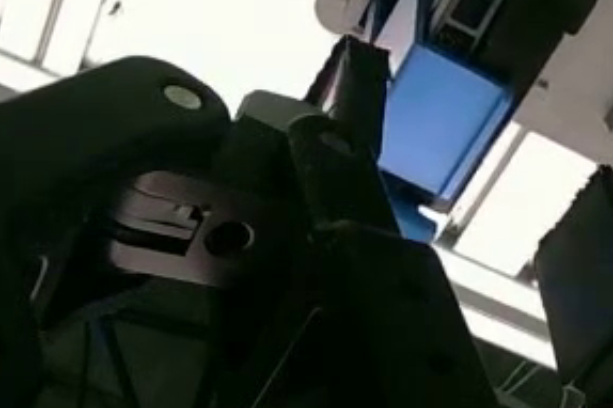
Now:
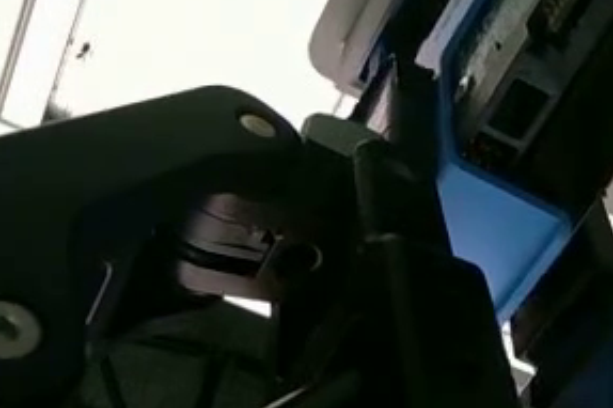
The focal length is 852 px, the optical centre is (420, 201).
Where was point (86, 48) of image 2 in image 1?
[117, 6]
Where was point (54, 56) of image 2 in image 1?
[90, 13]
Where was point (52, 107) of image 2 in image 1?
[86, 59]
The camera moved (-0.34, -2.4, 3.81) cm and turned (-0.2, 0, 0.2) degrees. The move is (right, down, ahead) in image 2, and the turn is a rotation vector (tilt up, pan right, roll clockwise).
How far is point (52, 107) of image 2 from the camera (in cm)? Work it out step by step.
Match in image 1: (86, 59)
Lens distortion: small
Without the rotation = (86, 59) rotated by (0.2, 0, -0.2) degrees = (85, 57)
Parallax in y = 57 - 107 = -50 px
Pixels from centre = 57 - 201 = -144 px
Depth = (focal length * move down - pixels from centre * move ahead) / parallax = (852 * (-2.4) - (-144) * 3.81) / (-50) = (-2044.8 - (-548.64)) / (-50) = -1496.16 / (-50) = 29.9 cm
